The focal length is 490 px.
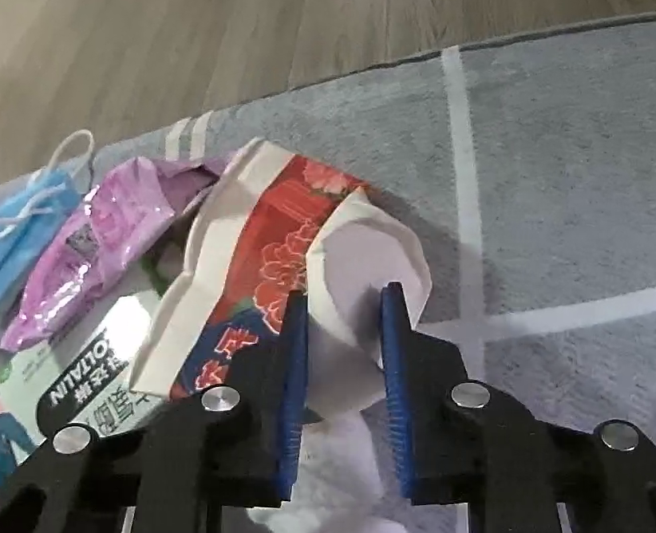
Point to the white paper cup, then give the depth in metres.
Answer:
[347,287], 0.121 metres

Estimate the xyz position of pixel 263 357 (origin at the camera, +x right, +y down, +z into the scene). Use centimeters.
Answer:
(-1.3, 1.9, 9.9)

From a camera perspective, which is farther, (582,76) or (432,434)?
(582,76)

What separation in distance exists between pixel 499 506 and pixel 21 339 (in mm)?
180

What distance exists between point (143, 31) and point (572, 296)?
0.81 m

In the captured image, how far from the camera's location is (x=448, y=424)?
0.260 ft

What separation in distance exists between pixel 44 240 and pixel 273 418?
0.602 feet

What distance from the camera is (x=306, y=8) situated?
586 mm

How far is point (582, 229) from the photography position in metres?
0.14

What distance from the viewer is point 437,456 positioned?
0.07 metres

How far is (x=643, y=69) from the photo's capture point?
0.478 ft

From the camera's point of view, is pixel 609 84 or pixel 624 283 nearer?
pixel 624 283

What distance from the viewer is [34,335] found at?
0.556ft

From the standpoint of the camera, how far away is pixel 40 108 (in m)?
0.78

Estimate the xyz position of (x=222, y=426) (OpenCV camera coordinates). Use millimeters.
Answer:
(-18, 27, 78)

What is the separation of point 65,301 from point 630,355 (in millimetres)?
194

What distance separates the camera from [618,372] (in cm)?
12.1

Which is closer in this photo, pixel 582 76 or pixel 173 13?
pixel 582 76
